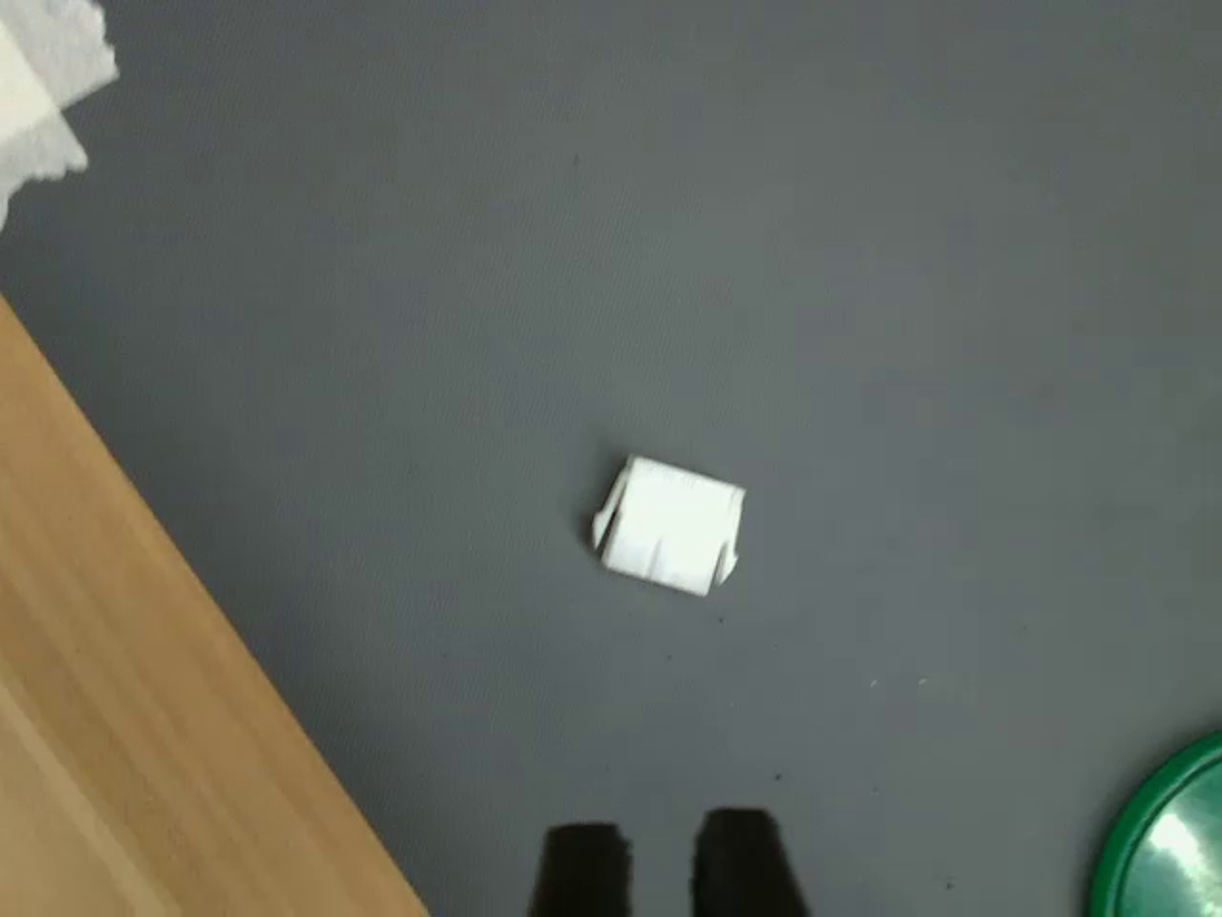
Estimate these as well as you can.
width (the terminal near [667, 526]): 1.2 inches
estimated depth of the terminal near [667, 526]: 9.7 inches
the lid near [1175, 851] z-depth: 10.9 inches
